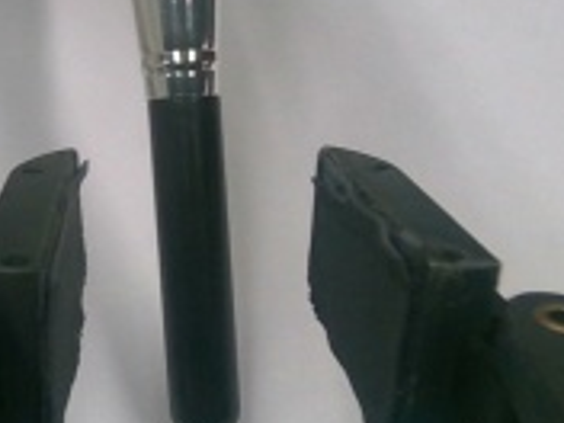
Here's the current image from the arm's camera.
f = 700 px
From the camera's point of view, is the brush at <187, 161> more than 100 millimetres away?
yep
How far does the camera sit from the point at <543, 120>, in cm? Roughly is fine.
The depth is 26 centimetres.
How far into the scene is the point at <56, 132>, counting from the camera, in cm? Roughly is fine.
The depth is 22 centimetres.
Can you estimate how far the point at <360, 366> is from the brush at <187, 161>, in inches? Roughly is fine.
They're about 3 inches apart.
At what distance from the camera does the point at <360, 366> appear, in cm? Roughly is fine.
Roughly 9 centimetres from the viewpoint.
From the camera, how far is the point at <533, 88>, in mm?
272 millimetres.
